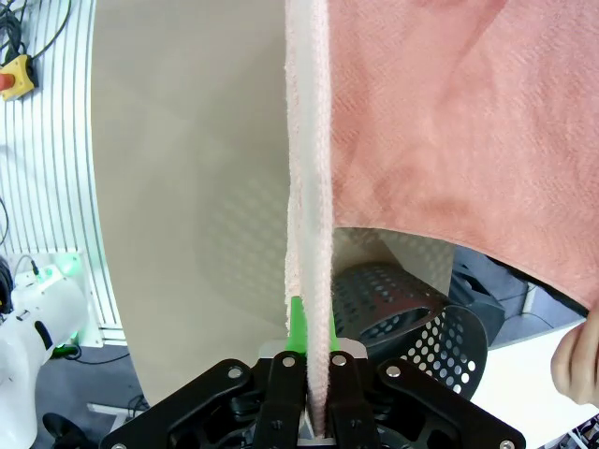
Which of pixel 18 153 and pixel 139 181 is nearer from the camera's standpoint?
pixel 139 181

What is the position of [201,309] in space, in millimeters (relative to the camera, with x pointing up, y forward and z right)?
(-131, 537, -165)

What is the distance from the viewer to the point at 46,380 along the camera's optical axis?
64.61 inches

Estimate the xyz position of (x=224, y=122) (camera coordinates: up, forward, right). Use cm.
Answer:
(15.6, 46.3, -11.1)

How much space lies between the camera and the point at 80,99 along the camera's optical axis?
1.785ft

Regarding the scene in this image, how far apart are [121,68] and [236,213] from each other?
293 millimetres

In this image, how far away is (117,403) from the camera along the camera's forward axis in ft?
5.57

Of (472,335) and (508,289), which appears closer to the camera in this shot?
(472,335)

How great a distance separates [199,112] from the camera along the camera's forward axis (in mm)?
456

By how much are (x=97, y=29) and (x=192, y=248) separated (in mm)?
393

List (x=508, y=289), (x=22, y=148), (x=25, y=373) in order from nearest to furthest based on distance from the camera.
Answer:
(x=25, y=373) → (x=22, y=148) → (x=508, y=289)

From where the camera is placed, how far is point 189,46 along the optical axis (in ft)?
1.40

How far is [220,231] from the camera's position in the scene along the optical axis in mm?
505

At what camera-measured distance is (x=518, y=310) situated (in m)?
1.67

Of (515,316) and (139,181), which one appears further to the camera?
(515,316)

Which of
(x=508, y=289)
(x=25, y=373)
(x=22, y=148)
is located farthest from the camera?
(x=508, y=289)

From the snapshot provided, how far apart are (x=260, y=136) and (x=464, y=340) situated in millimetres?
424

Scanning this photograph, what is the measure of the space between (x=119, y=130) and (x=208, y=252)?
236 mm

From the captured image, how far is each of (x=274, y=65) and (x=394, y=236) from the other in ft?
1.06

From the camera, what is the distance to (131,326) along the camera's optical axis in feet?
1.75

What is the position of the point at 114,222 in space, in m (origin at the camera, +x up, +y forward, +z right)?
(0.013, 0.484, -0.297)

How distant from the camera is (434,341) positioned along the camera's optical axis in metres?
0.51

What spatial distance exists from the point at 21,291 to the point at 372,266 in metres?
0.73
